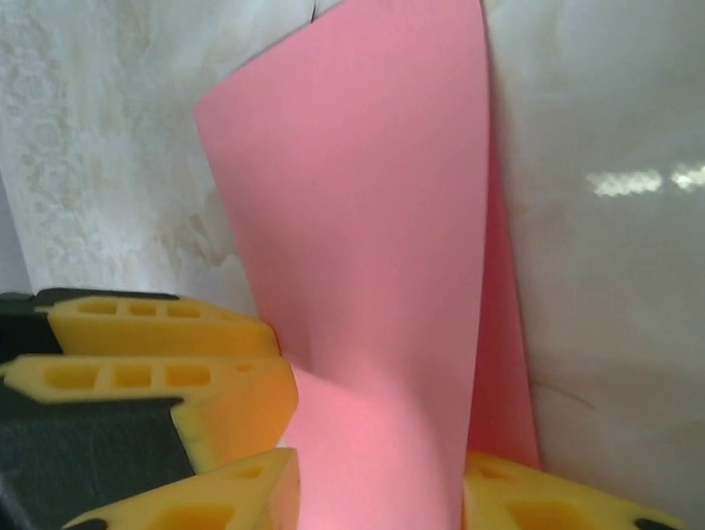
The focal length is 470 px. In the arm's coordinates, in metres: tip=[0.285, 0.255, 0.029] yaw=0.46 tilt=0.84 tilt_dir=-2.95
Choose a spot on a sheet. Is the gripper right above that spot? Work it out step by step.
Sheet: pixel (381, 263)
Going straight down, the gripper lands at: (432, 435)
Error right in the picture ≈ -0.015 m
Error up in the picture ≈ 0.038 m
Picture right, in the arm's axes = (cos(yaw), sin(yaw)) = (cos(0.46), sin(0.46)) = (0.896, 0.444)
Picture up, in the arm's axes = (-sin(yaw), cos(yaw)) = (-0.444, 0.896)
Move = error right × picture right + error up × picture up = -0.015 × (0.896, 0.444) + 0.038 × (-0.444, 0.896) = (-0.030, 0.027) m
Goal = tip + move = (0.285, 0.255) + (-0.030, 0.027) = (0.255, 0.282) m
Distance to move = √((-0.030)² + 0.027²) = 0.040 m
Lined up (within 0.02 m)? 0.040 ≥ 0.02, so no
